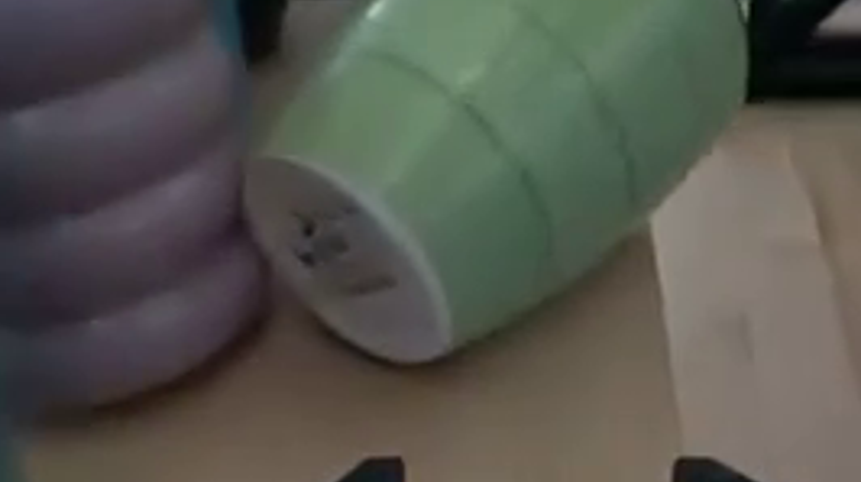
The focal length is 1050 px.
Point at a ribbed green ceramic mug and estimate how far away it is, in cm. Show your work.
Location: (529, 85)
Edges: (373, 0), (625, 232)
Size in the image = √((625 − 373)² + (232 − 0)²) = 343 px
Actual size ≈ 7.7 cm
Depth = focal length × actual size / size in the image = 1050 × 7.7 / 343 = 23.6 cm
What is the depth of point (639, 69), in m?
0.228
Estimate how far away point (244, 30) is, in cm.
39.0
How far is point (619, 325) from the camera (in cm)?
25.9
